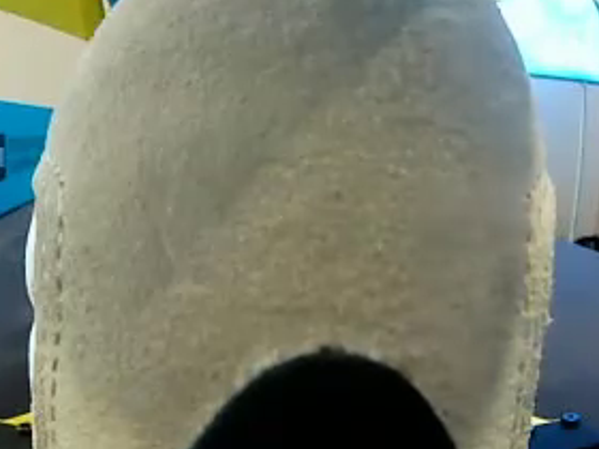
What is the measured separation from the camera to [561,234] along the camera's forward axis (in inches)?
99.71

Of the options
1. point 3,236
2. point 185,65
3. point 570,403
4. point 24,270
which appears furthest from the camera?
point 3,236

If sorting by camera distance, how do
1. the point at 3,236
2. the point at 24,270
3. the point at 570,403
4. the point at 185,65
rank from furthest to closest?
the point at 3,236 → the point at 24,270 → the point at 570,403 → the point at 185,65

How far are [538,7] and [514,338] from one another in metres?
2.019

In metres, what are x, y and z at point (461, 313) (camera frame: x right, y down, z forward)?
(0.021, 0.011, 0.056)

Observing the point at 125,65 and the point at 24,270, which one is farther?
the point at 24,270

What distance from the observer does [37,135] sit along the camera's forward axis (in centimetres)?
57.4

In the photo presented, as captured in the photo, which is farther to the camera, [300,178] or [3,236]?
[3,236]

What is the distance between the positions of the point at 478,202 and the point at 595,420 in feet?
0.492

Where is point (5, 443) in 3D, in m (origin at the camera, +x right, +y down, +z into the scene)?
(-0.079, 0.059, 0.093)

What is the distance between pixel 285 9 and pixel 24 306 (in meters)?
0.246

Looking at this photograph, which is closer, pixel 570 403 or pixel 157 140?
pixel 157 140

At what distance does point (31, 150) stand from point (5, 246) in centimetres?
27.3

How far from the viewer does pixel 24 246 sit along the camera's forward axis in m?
0.346

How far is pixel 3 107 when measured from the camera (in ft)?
1.455

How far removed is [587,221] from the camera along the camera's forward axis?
2493 millimetres

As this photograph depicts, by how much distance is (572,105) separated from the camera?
2320 mm

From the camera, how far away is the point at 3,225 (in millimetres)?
412

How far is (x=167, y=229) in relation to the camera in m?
0.052

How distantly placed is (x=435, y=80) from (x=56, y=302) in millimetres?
57

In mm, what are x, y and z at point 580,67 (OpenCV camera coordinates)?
(1165, -644, 1524)

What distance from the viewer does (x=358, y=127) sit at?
0.052m

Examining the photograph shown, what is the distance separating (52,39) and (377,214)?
267.6cm
